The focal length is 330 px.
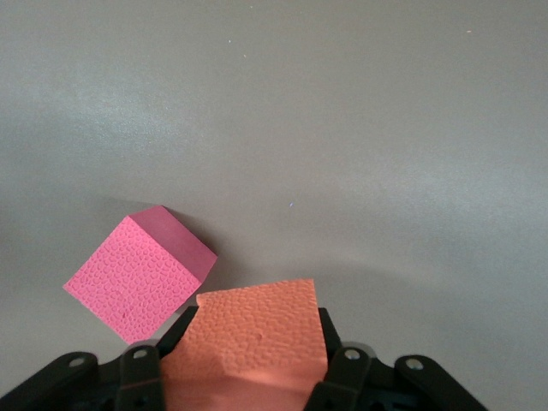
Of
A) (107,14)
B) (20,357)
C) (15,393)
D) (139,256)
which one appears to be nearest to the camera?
(15,393)

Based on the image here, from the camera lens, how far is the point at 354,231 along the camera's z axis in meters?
0.26

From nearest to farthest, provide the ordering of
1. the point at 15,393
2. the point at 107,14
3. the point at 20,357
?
the point at 15,393 < the point at 107,14 < the point at 20,357

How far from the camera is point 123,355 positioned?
93 mm

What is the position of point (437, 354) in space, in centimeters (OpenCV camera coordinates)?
(13.1, 11.9, 26.8)

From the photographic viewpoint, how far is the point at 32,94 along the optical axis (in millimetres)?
242

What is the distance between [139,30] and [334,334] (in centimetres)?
24.4

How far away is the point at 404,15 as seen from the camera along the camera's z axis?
0.24 metres

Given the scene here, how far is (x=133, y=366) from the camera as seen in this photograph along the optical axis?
3.43 inches

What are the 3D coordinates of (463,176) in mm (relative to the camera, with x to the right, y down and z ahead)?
(143, -25, 252)

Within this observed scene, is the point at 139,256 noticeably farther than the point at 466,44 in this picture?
No

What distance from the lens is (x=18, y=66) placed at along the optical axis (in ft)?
0.79

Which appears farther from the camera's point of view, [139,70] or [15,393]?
[139,70]

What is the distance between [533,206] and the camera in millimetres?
256

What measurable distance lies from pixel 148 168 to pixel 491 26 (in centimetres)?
27.3

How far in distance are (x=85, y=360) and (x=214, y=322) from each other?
0.136 feet

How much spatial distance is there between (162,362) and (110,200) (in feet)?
0.60

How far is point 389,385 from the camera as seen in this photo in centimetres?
8.9

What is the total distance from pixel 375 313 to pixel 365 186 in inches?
4.03

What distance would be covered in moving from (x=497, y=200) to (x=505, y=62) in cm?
10.3

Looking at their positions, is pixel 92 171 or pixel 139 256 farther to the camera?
pixel 92 171

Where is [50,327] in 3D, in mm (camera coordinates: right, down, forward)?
(-181, 95, 263)

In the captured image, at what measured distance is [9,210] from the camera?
0.25 metres
